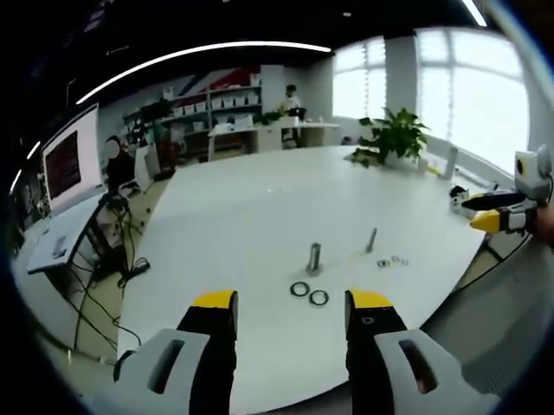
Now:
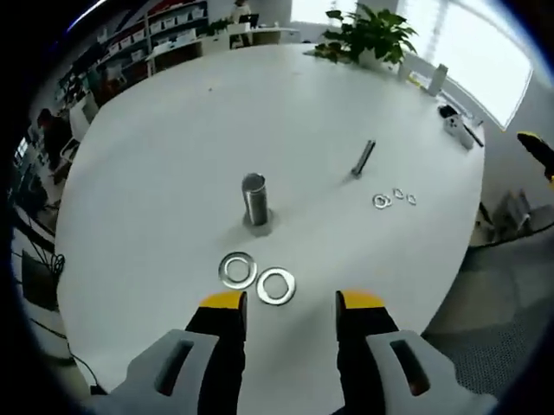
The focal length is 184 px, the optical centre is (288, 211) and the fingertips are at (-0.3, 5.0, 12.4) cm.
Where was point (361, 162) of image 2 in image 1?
[370, 241]
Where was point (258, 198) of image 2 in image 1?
[317, 254]
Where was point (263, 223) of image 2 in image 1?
[316, 269]
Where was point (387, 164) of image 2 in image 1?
[391, 242]
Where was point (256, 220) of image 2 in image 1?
[313, 266]
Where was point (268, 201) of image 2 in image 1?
[319, 261]
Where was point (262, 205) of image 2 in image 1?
[318, 256]
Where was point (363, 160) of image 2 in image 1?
[371, 240]
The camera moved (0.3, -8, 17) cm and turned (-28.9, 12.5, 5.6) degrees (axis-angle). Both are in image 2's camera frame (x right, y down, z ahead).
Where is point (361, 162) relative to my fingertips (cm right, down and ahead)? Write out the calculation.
Same point in image 1: (370, 241)
Lens distortion: too large to triangulate
Depth: about 20.6 cm
Right of the camera: about 8.9 cm
Down from the camera: about -6.0 cm
Offset = (right, down, depth) - fingertips = (8.9, -6.0, 20.6) - (-0.3, 5.0, 12.4) = (9.2, -11.0, 8.2) cm
Is that point where the fingertips would close? no
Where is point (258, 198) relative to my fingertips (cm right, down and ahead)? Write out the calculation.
Same point in image 1: (317, 254)
Lens distortion: small
With the camera's turn undone = (317, 254) rotated by (28.9, -12.5, -5.6) degrees = (275, 158)
Shift in y = 158 - 198 = -40 px
Pixels from centre = 158 - 211 = -53 px
Depth = (focal length * move down - pixels from centre * move ahead) / shift = (184 * (-8) - (-53) * 17) / (-40) = (-1472 - (-901)) / (-40) = -571 / (-40) = 14.3 cm
Right of the camera = (x - centre x) * depth / focal length = (258 - 288) * 14.3 / 184 = -2.3 cm
Down from the camera = (y - centre y) * depth / focal length = (198 - 211) * 14.3 / 184 = -1.0 cm
Offset = (right, down, depth) - fingertips = (-2.3, -1.0, 14.3) - (-0.3, 5.0, 12.4) = (-2.0, -6.0, 1.9) cm
Is that point where the fingertips would close? no
